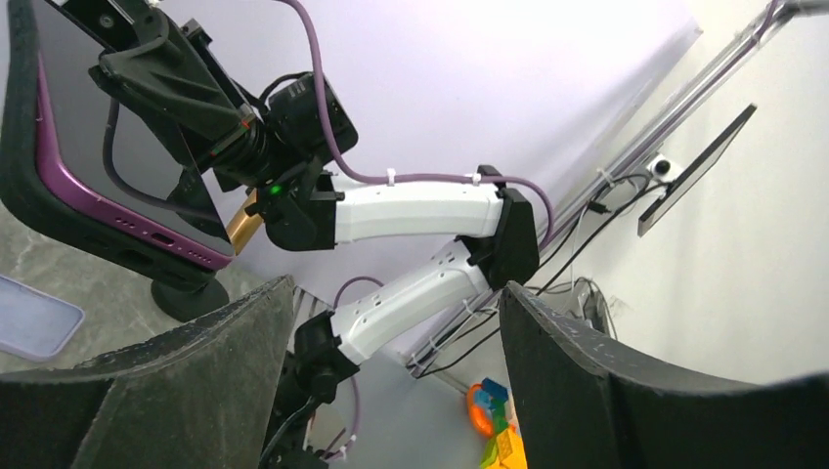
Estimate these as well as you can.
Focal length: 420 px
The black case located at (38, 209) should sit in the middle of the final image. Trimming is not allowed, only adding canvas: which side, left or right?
Left.

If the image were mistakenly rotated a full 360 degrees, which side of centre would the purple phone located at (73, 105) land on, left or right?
Left.

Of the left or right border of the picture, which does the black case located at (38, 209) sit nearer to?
Left.

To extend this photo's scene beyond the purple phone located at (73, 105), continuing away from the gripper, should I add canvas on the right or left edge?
Left.

